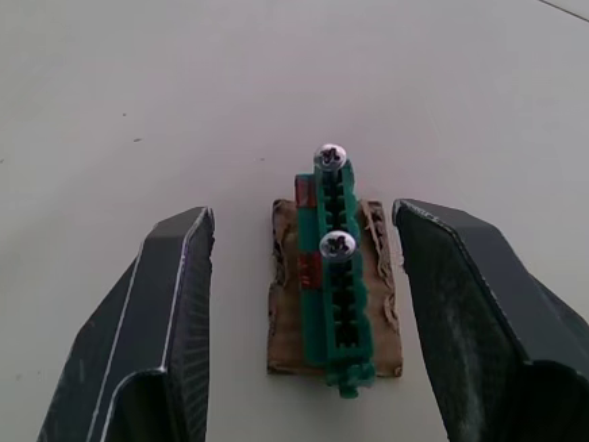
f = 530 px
Does the gap between the lens and pixel column 358, row 356 exceed 20 cm? True or false?
Answer: false
What distance separates the green screw holder near column 335, row 289 from the camera, in cm? Tell me briefly.
Answer: Close to 11.0 cm.
Measure how far pixel column 312, row 349 and pixel column 495, row 385 are from each other. Report lengths in cm. Tell me briefly.
Answer: About 4.9 cm, straight-line.
Can you tell how far pixel column 312, row 349 is from the camera, in cm? Tell me briefly.
Answer: 11.0 cm or so.
In terms of depth, which comes first from the camera: pixel column 495, row 385 or pixel column 287, row 215? Answer in a sentence.
Answer: Pixel column 495, row 385 is closer to the camera.
Is distance camera to pixel column 446, row 387 smaller than 16 cm? True or false?
Answer: true
What's the depth of pixel column 169, row 261 in this frame, in cm? Answer in a sentence.
Answer: I'd estimate 7.3 cm.
